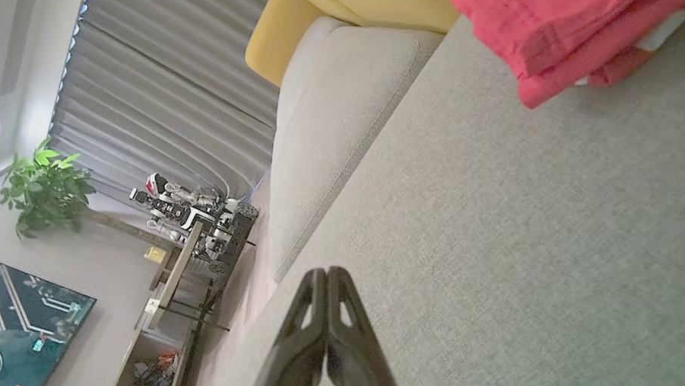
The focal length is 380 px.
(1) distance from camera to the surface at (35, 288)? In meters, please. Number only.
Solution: 2.53
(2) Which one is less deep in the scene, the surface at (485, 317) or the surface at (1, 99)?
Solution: surface at (485, 317)
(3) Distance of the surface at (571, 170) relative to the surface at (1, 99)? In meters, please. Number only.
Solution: 4.36
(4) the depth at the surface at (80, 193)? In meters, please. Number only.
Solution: 3.22
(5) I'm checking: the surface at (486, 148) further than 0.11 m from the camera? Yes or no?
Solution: Yes.
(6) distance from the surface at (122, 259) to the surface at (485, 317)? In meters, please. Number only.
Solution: 3.71
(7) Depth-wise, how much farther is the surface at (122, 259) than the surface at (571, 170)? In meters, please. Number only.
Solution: 3.04
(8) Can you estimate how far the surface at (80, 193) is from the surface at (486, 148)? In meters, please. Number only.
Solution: 3.82
